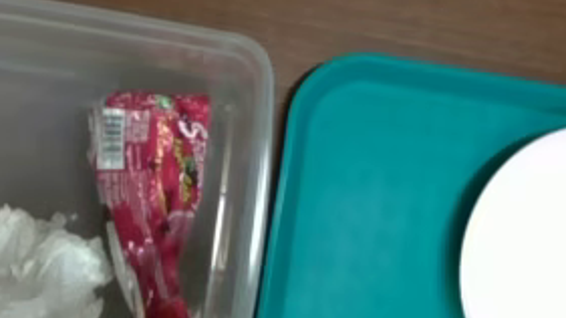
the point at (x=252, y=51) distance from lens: 0.298 m
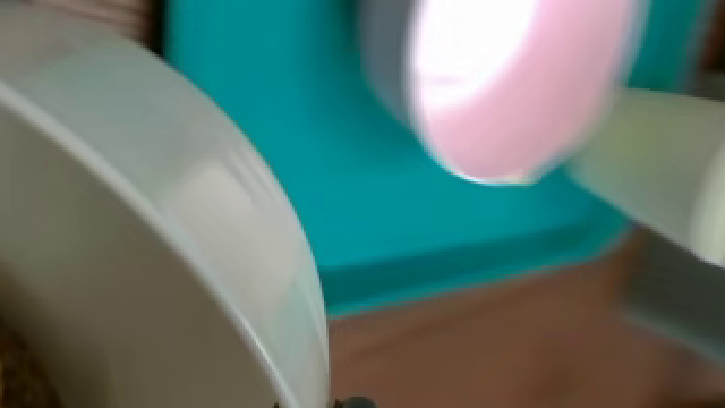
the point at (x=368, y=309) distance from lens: 0.330 m
